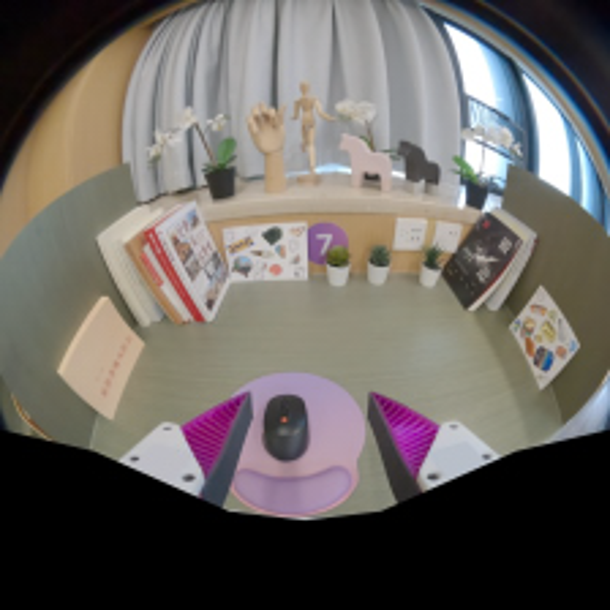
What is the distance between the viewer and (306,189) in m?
0.58

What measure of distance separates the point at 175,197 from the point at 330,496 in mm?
943

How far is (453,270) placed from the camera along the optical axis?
1.897 ft

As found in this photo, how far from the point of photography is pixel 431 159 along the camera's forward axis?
714mm

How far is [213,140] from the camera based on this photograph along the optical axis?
669 millimetres

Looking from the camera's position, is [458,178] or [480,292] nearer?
[480,292]

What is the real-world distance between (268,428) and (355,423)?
13.2cm

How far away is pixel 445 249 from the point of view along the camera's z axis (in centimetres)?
57.9

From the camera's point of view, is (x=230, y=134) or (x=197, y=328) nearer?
(x=197, y=328)

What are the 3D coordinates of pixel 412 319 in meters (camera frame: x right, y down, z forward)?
(0.240, 0.035, 0.496)

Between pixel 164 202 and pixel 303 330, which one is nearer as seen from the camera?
pixel 303 330

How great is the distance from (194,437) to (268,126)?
0.60 m

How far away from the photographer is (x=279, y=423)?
296 mm

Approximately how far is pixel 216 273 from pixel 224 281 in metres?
0.04

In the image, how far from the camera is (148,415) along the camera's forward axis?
1.083 ft

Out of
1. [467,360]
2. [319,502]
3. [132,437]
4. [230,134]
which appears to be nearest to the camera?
[319,502]

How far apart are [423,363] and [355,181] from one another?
47.9cm

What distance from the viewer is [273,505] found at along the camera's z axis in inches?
8.80

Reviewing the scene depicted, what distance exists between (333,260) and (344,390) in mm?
320

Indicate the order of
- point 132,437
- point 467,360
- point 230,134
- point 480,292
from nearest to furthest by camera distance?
point 132,437, point 467,360, point 480,292, point 230,134

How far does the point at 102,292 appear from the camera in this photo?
0.38 m

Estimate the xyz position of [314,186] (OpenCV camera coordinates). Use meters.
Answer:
(0.025, -0.325, 0.602)

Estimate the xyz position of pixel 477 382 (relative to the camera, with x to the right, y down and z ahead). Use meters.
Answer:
(0.335, 0.152, 0.352)
